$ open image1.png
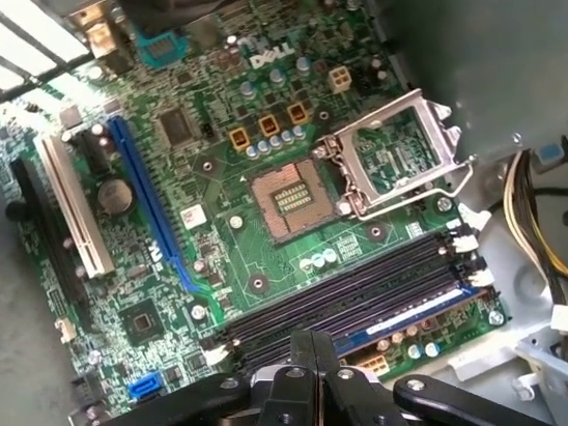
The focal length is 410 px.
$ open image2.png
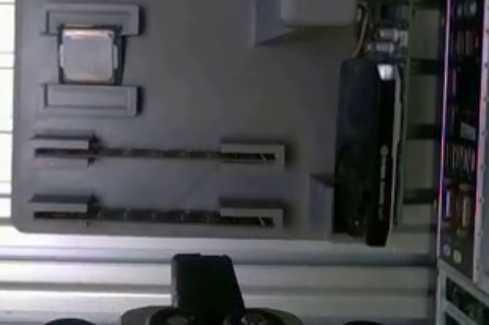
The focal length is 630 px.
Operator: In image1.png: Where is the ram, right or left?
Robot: right
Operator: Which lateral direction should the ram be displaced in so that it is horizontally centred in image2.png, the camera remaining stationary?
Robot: right
